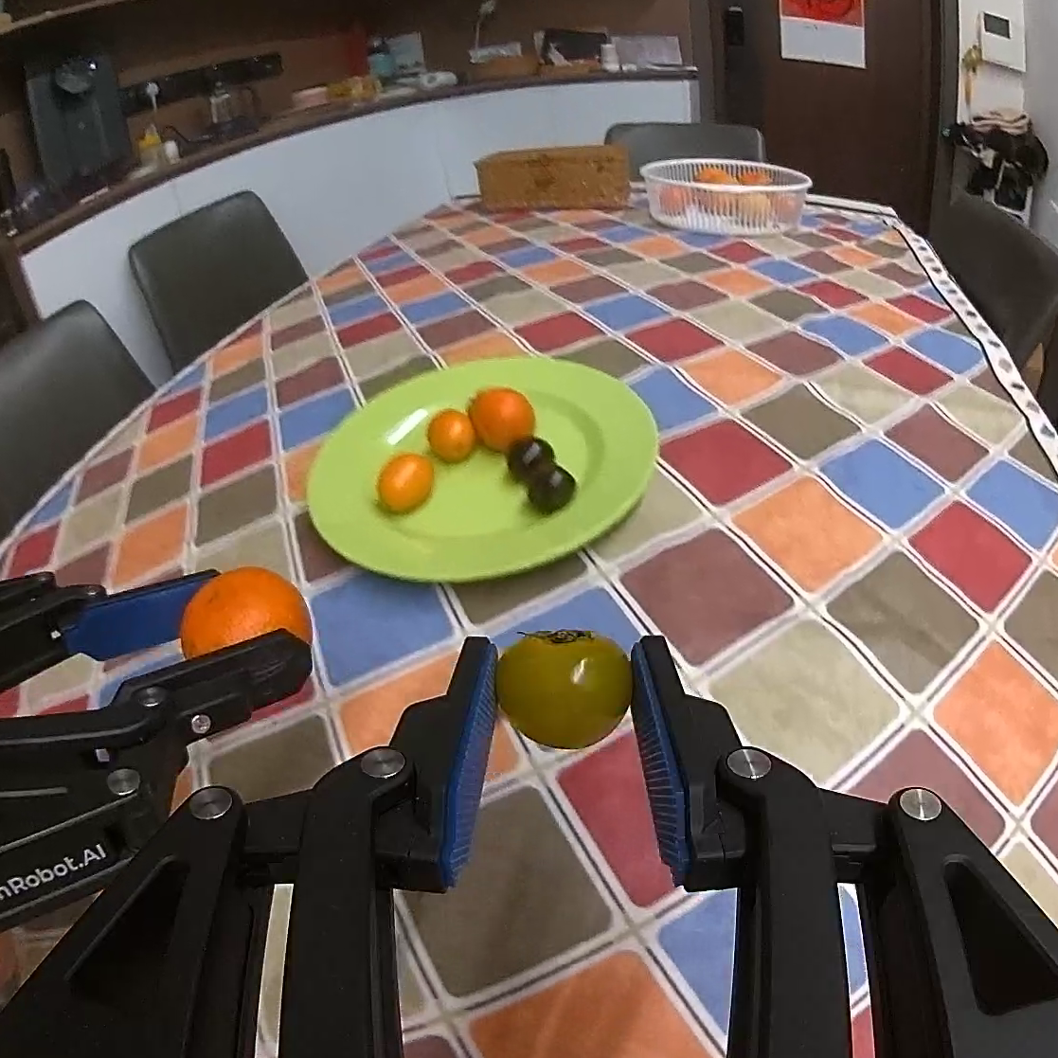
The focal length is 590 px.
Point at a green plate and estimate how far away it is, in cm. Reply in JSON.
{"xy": [478, 524], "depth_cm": 32.6}
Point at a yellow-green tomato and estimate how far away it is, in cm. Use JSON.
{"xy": [563, 682], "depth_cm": 11.0}
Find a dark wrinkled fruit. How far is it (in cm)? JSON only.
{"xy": [552, 486], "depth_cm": 31.2}
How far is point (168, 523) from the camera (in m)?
0.360
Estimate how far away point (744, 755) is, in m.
0.076
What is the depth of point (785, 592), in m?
0.274
